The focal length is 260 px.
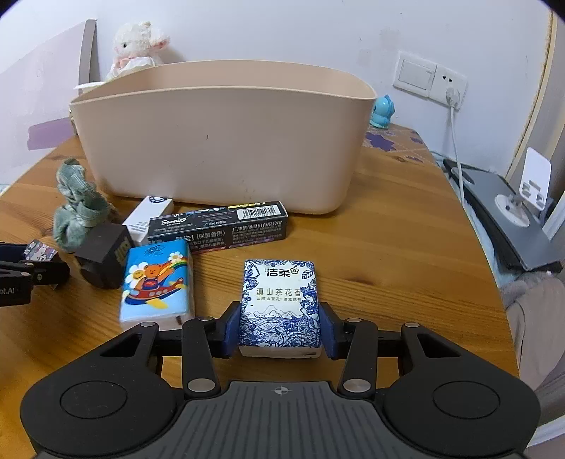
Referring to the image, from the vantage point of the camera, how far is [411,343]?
0.248 ft

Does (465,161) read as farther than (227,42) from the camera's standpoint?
Yes

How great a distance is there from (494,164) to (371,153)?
1.539 feet

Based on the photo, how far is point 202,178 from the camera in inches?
8.36

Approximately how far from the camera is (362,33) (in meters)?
0.397

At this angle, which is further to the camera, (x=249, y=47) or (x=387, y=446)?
(x=249, y=47)

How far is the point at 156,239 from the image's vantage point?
0.611ft

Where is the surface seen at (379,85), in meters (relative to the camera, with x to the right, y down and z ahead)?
(0.215, -0.359, 0.476)

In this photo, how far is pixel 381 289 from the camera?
198 mm

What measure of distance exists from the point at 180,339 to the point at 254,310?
0.176ft

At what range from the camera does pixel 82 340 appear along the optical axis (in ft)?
0.460

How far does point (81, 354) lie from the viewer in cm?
13.3

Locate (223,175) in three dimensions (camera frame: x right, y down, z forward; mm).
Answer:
(-49, -60, 210)

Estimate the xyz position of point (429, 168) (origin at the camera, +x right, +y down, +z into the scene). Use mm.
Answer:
(242, -130, 373)

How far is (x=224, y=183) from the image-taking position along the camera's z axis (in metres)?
0.216

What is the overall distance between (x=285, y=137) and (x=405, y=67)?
1.562 ft

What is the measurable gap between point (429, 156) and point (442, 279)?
12.15 inches

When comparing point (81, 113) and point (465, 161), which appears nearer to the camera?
point (81, 113)

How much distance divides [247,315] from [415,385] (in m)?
0.096

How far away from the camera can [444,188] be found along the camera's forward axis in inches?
13.14

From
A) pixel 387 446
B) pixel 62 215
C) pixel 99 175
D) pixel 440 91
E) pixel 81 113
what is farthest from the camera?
pixel 440 91

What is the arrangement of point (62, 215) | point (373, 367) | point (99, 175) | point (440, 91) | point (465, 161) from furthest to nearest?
point (465, 161) > point (440, 91) > point (99, 175) > point (62, 215) > point (373, 367)

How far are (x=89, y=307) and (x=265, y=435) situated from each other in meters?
0.187
